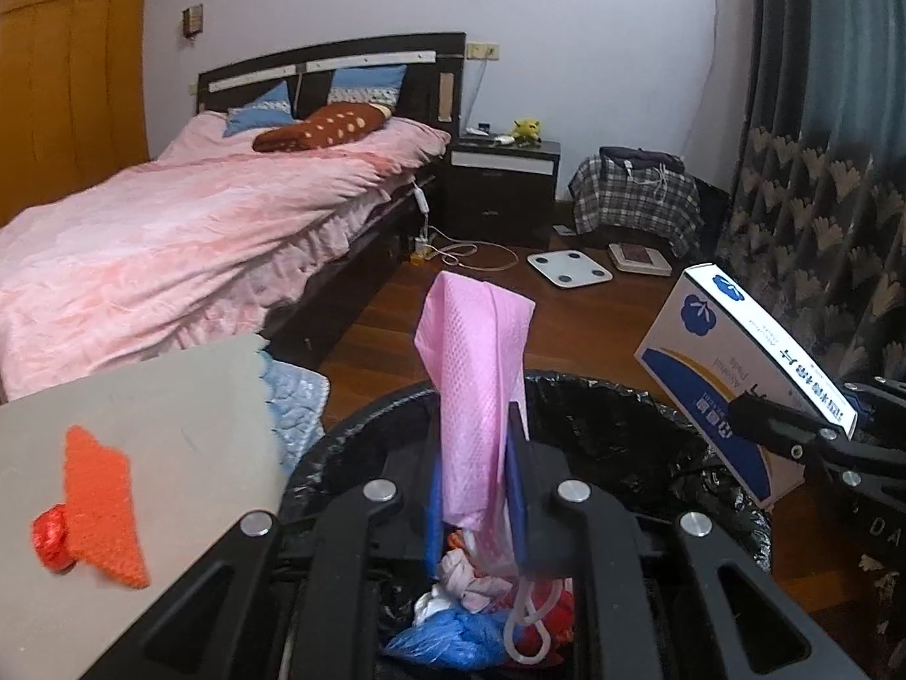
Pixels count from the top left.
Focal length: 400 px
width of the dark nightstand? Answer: Approximately 0.50 meters.
